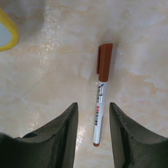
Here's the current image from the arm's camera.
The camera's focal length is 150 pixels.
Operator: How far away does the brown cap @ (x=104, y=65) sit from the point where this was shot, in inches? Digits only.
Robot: 6.3
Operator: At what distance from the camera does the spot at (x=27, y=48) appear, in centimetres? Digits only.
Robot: 16.9
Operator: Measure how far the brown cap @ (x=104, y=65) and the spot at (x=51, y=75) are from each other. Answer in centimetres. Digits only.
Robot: 6.4
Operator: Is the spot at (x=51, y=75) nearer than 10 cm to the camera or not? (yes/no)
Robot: no
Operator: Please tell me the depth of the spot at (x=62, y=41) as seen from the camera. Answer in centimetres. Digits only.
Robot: 16.3
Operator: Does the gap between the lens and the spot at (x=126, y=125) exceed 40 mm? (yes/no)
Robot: yes
